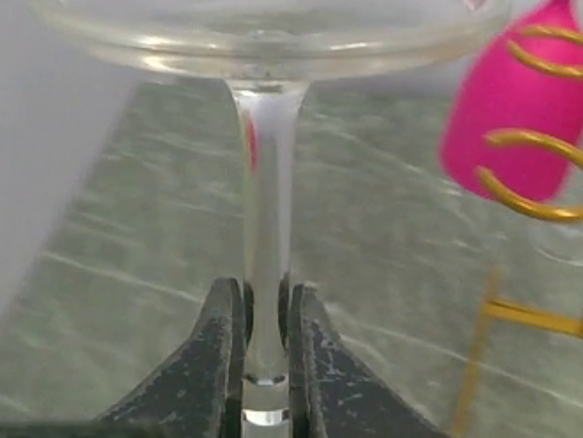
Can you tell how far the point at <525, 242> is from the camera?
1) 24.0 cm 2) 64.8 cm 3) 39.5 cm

2) 64.8 cm

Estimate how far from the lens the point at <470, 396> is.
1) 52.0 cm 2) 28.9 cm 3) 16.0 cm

1) 52.0 cm

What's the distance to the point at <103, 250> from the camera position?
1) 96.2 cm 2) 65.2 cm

2) 65.2 cm

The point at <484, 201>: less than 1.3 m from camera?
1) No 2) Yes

2) Yes

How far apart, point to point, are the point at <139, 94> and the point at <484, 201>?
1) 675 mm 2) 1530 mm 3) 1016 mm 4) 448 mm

4) 448 mm

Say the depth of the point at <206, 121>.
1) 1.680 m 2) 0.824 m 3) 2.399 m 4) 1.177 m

2) 0.824 m

